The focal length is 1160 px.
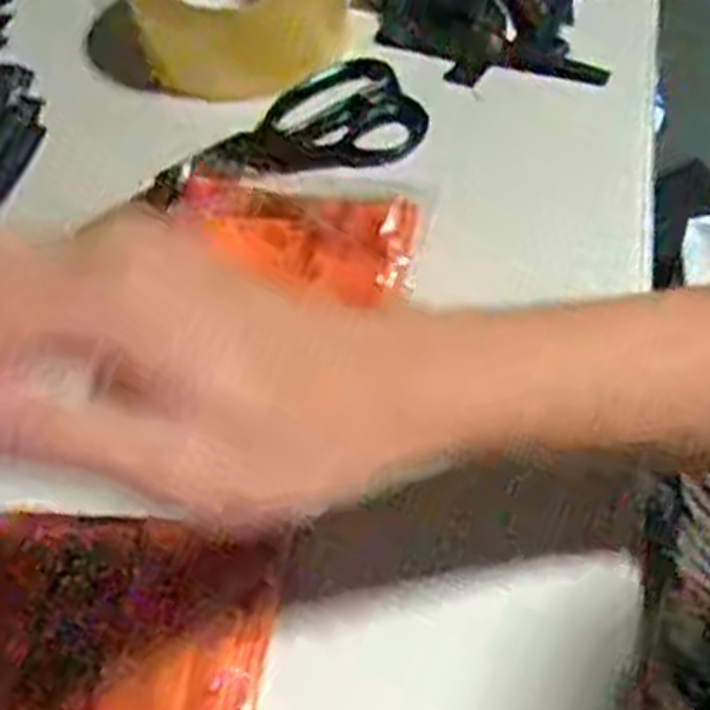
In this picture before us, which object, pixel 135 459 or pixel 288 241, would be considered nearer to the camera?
pixel 135 459

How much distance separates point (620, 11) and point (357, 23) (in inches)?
6.27

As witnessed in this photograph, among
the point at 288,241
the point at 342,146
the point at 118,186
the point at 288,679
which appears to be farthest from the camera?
the point at 118,186

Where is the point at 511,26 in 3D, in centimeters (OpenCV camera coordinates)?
(9.0, -18.8, 66.3)

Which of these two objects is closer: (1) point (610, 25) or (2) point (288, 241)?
(2) point (288, 241)

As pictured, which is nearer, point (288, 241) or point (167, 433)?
point (167, 433)

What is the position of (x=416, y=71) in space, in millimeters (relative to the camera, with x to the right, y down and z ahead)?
(35, -159, 656)

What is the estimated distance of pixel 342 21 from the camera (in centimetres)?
67.7

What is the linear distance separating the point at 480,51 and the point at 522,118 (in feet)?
0.15

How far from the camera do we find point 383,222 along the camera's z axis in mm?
532

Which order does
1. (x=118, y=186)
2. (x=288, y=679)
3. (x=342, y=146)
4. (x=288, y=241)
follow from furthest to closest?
(x=118, y=186), (x=342, y=146), (x=288, y=241), (x=288, y=679)

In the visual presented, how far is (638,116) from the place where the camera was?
64.3 cm

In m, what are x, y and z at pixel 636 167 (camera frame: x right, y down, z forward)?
(0.157, -0.105, 0.639)

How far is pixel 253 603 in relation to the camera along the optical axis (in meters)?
0.43

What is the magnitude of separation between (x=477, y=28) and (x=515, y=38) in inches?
0.89

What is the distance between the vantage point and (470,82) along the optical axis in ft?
2.16

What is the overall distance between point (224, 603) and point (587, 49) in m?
0.40

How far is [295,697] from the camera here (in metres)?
0.42

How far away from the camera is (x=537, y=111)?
647 mm

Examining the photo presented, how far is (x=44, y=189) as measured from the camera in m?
0.69

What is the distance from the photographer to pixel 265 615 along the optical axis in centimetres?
43.3

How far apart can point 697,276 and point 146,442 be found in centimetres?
71.0

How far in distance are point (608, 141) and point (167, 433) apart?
42.1cm
